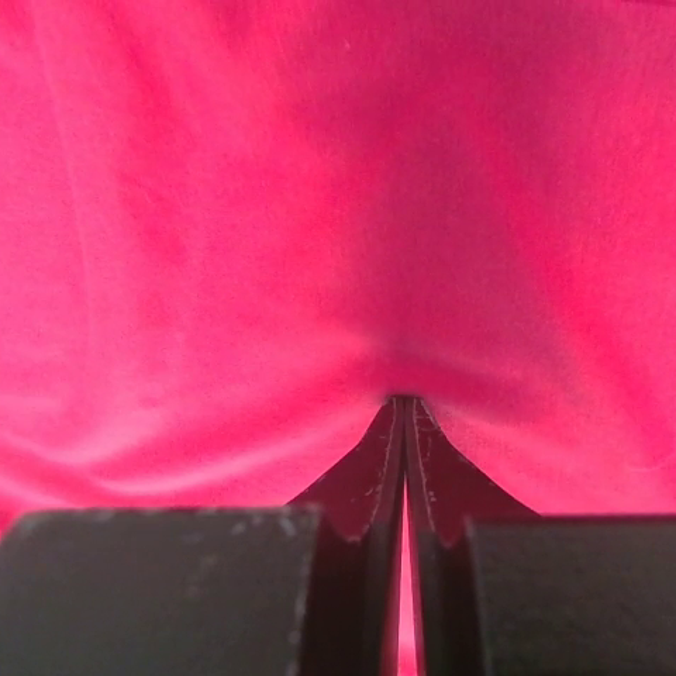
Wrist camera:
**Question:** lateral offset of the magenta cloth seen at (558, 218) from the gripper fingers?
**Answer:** Approximately 3.1 cm to the right.

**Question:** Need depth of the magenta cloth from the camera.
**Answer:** Somewhere near 11.0 cm.

